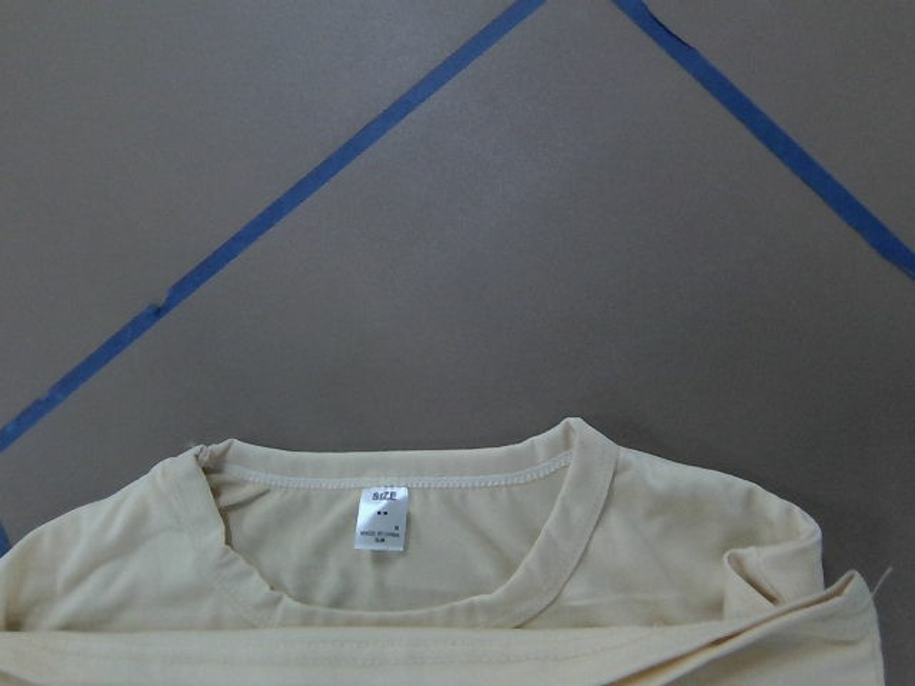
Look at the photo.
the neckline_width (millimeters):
70
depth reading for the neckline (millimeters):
265
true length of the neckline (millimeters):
172
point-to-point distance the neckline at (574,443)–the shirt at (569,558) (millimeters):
44
